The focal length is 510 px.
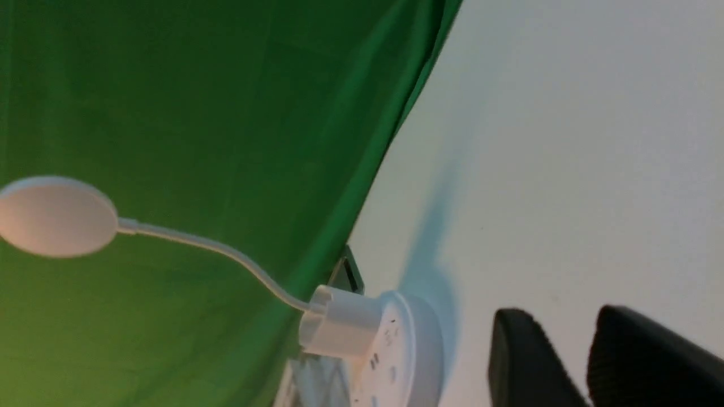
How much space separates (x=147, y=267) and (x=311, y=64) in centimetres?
34.0

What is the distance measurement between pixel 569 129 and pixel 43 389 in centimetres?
75.8

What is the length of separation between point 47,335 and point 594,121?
0.709 meters

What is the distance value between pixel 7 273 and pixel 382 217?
473 millimetres

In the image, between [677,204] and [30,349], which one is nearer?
[677,204]

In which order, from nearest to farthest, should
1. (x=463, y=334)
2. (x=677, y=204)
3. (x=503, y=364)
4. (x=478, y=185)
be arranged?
(x=503, y=364)
(x=677, y=204)
(x=463, y=334)
(x=478, y=185)

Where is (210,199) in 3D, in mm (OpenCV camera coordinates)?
(-209, -17, 664)

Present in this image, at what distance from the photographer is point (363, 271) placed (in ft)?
2.182

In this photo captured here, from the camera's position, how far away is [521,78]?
0.449 m

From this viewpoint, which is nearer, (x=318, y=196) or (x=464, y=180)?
(x=464, y=180)

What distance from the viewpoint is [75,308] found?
0.678 metres

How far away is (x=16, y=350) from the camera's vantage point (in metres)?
0.684

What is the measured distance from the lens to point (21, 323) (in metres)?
0.670

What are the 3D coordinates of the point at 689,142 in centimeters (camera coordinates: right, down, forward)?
(16.8, -3.8, 27.4)

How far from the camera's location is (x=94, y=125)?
0.591m

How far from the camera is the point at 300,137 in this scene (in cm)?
65.3

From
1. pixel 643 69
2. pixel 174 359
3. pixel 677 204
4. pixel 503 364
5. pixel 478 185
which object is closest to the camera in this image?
pixel 503 364

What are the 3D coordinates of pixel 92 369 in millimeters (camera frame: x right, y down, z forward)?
(-392, 219, 722)

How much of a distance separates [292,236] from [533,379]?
63.9cm

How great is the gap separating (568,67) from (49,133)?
1.807 feet

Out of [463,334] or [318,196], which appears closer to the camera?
[463,334]

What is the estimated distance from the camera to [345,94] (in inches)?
25.28

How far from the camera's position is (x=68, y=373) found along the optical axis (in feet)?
2.348
